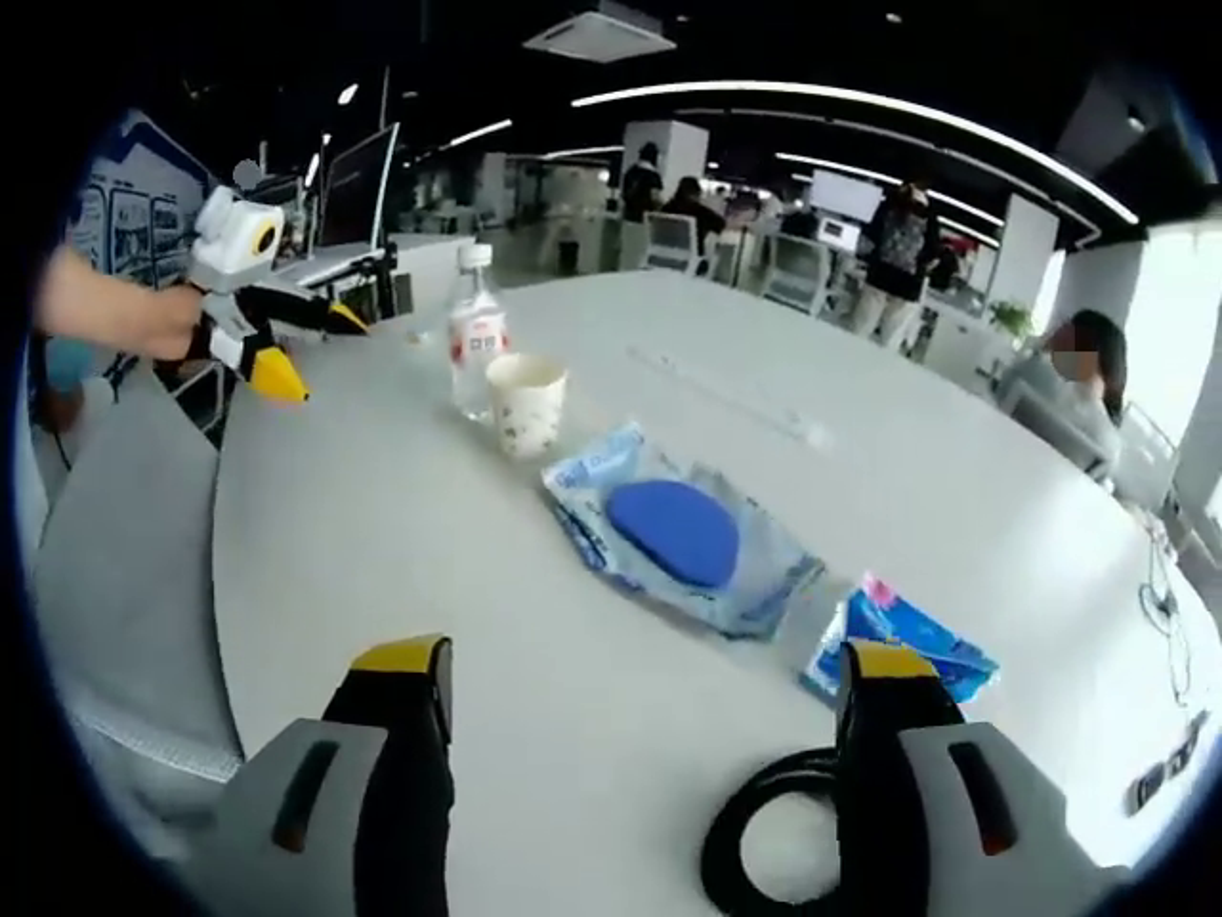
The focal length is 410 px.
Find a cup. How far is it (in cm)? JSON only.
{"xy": [531, 390], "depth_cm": 29.7}
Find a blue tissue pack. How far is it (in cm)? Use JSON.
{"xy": [621, 476], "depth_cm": 32.9}
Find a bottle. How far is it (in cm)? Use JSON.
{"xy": [478, 314], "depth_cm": 32.7}
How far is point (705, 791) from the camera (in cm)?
15.5
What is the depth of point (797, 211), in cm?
273.5
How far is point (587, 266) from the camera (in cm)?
398.7
